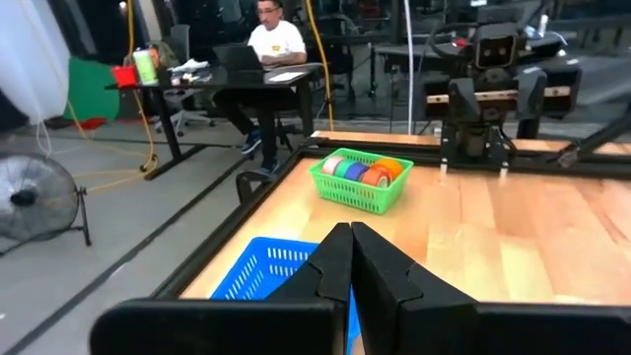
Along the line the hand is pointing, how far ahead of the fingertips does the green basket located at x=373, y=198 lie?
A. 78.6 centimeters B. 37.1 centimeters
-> B. 37.1 centimeters
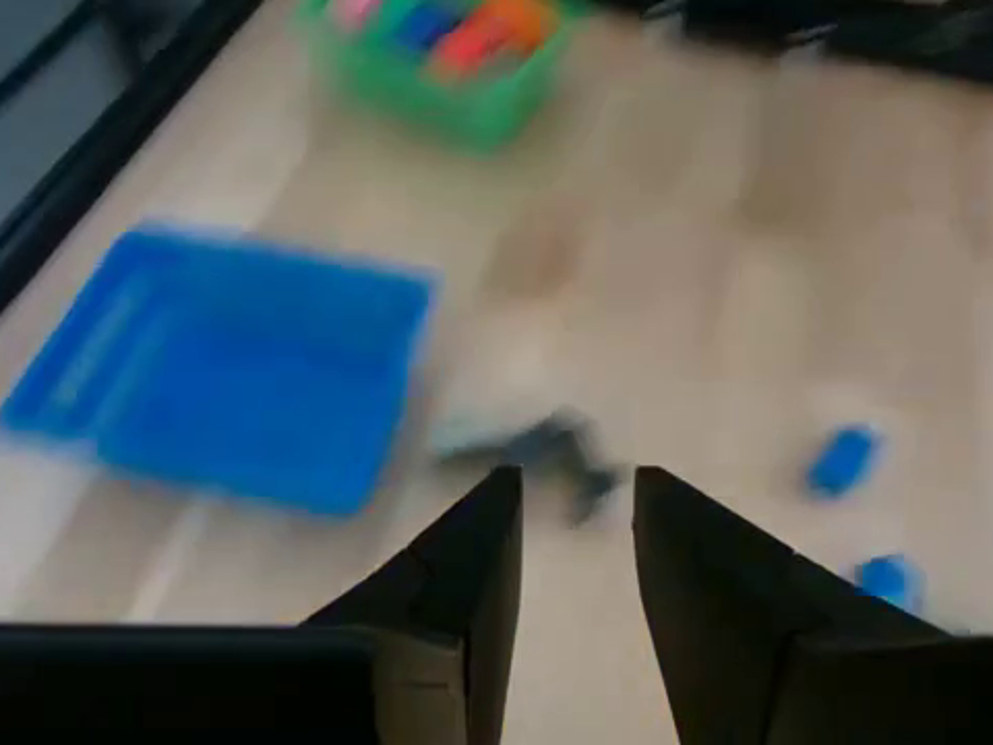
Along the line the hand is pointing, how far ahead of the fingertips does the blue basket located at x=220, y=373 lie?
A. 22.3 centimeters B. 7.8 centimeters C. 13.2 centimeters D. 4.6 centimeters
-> A. 22.3 centimeters
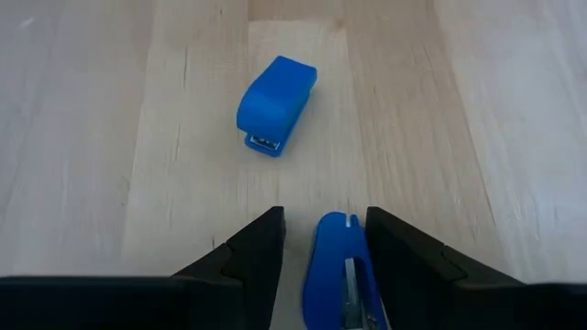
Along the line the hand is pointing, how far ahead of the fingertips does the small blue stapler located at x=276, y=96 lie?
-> 0.9 centimeters
